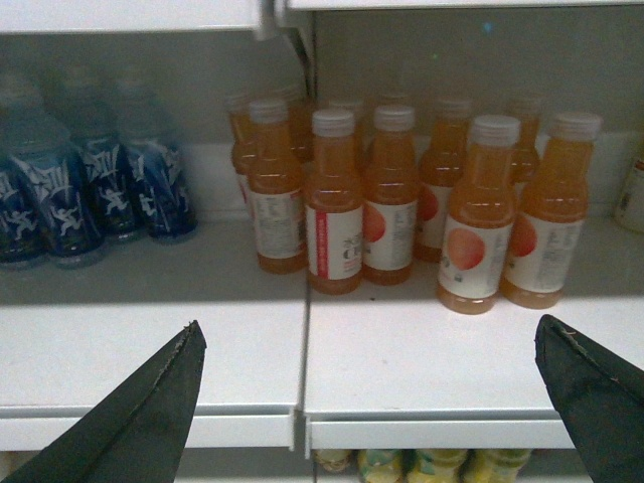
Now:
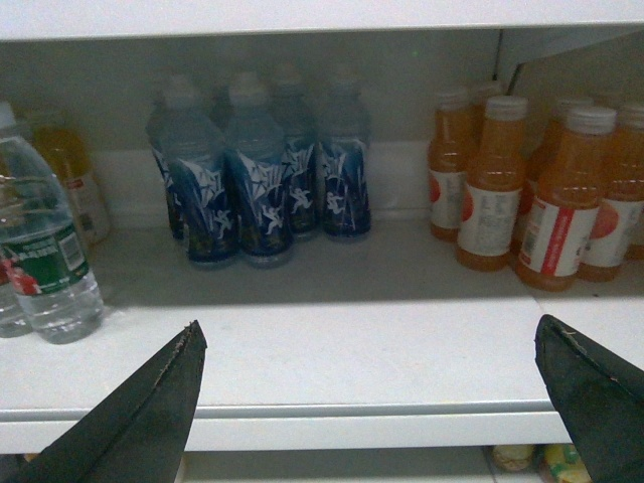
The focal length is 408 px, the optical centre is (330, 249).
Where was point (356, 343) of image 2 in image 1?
[98, 344]
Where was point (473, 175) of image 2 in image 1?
[251, 178]
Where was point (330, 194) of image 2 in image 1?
[142, 196]
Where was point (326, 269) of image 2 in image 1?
[127, 270]
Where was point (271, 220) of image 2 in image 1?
[63, 222]
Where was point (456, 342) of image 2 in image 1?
hidden
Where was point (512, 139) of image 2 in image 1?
[277, 141]
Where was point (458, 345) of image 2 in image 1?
hidden
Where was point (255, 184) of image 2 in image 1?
[36, 186]
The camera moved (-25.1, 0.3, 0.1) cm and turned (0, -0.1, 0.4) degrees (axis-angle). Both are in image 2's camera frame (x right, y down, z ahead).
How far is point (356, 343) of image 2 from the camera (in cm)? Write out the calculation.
Same point in image 1: (98, 344)
Lens distortion: small
Without the rotation = (98, 344) rotated by (0, 0.1, -0.4) degrees = (100, 346)
Parallax in x = 100 − 356 = -256 px
Pixels from centre = 100 − 330 = -230 px
Depth = (focal length × move right − pixels from centre × move ahead) / parallax = (408 × (-25.1) − (-230) × 0.1) / (-256) = (-10240.8 − (-23)) / (-256) = -10217.8 / (-256) = 39.9 cm
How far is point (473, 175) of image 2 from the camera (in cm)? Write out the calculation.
Same point in image 1: (251, 178)
Lens distortion: small
Without the rotation = (251, 178) rotated by (0, 0.1, -0.4) degrees = (251, 179)
Parallax in x = 251 − 473 = -222 px
Pixels from centre = 251 − 330 = -79 px
Depth = (focal length × move right − pixels from centre × move ahead) / parallax = (408 × (-25.1) − (-79) × 0.1) / (-222) = (-10240.8 − (-7.9)) / (-222) = -10232.9 / (-222) = 46.1 cm
